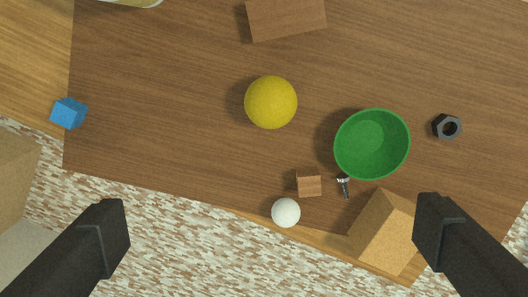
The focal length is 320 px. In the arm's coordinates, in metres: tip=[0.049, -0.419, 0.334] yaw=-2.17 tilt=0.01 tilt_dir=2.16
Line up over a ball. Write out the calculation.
Ball: pixel (270, 102)
Spot straight below the gripper: (269, 86)
Error right in the picture ≈ 0.002 m
Error up in the picture ≈ -0.017 m
Picture right, in the arm's axes = (cos(yaw), sin(yaw)) = (cos(-2.17), sin(-2.17)) = (-0.564, -0.826)
Picture up, in the arm's axes = (-sin(yaw), cos(yaw)) = (0.826, -0.564)
Move = error right × picture right + error up × picture up = 0.002 × (-0.564, -0.826) + (-0.017) × (0.826, -0.564) = (-0.015, 0.008) m
Goal = tip + move = (0.049, -0.419) + (-0.015, 0.008) = (0.034, -0.411) m
Length of the move = √((-0.015)² + 0.008²) = 0.017 m
Lined up already (within 0.02 m)? 0.017 < 0.02, so yes
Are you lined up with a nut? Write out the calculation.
Nut: pixel (450, 131)
Spot straight below the gripper: (269, 86)
Error right in the picture ≈ 0.249 m
Error up in the picture ≈ -0.074 m
Picture right, in the arm's axes = (cos(yaw), sin(yaw)) = (cos(-2.17), sin(-2.17)) = (-0.564, -0.826)
Picture up, in the arm's axes = (-sin(yaw), cos(yaw)) = (0.826, -0.564)
Move = error right × picture right + error up × picture up = 0.249 × (-0.564, -0.826) + (-0.074) × (0.826, -0.564) = (-0.202, -0.164) m
Goal = tip + move = (0.049, -0.419) + (-0.202, -0.164) = (-0.153, -0.583) m
Length of the move = √((-0.202)² + (-0.164)²) = 0.260 m
Lined up (within 0.02 m)? 0.260 ≥ 0.02, so no
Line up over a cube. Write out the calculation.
Cube: pixel (308, 181)
Spot straight below the gripper: (269, 86)
Error right in the picture ≈ 0.053 m
Error up in the picture ≈ -0.136 m
Picture right, in the arm's axes = (cos(yaw), sin(yaw)) = (cos(-2.17), sin(-2.17)) = (-0.564, -0.826)
Picture up, in the arm's axes = (-sin(yaw), cos(yaw)) = (0.826, -0.564)
Move = error right × picture right + error up × picture up = 0.053 × (-0.564, -0.826) + (-0.136) × (0.826, -0.564) = (-0.142, 0.033) m
Goal = tip + move = (0.049, -0.419) + (-0.142, 0.033) = (-0.093, -0.386) m
Length of the move = √((-0.142)² + 0.033²) = 0.146 m
Lined up already (within 0.02 m)? 0.146 ≥ 0.02, so no
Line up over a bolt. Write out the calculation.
Bolt: pixel (343, 181)
Spot straight below the gripper: (269, 86)
Error right in the picture ≈ 0.103 m
Error up in the picture ≈ -0.143 m
Picture right, in the arm's axes = (cos(yaw), sin(yaw)) = (cos(-2.17), sin(-2.17)) = (-0.564, -0.826)
Picture up, in the arm's axes = (-sin(yaw), cos(yaw)) = (0.826, -0.564)
Move = error right × picture right + error up × picture up = 0.103 × (-0.564, -0.826) + (-0.143) × (0.826, -0.564) = (-0.176, -0.004) m
Goal = tip + move = (0.049, -0.419) + (-0.176, -0.004) = (-0.127, -0.423) m
Length of the move = √((-0.176)² + (-0.004)²) = 0.176 m
Lined up already (within 0.02 m)? 0.176 ≥ 0.02, so no
